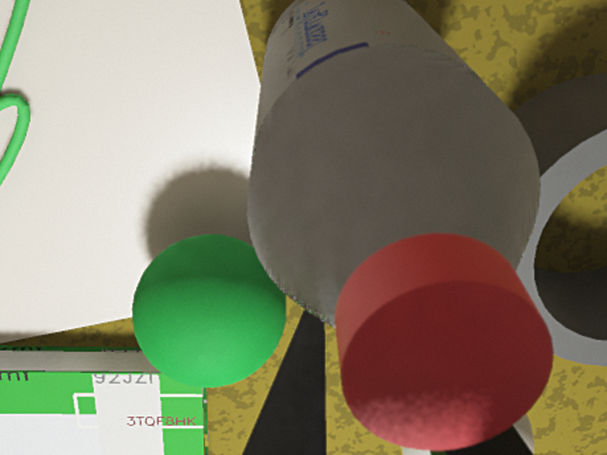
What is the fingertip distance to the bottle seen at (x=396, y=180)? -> 6.3 cm.
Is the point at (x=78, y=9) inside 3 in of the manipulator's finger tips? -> No.
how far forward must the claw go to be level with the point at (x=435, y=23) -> 10.5 cm.
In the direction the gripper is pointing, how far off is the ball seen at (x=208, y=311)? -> 5.0 cm.
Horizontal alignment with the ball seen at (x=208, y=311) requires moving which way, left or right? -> Left.
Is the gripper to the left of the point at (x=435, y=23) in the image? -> Yes.
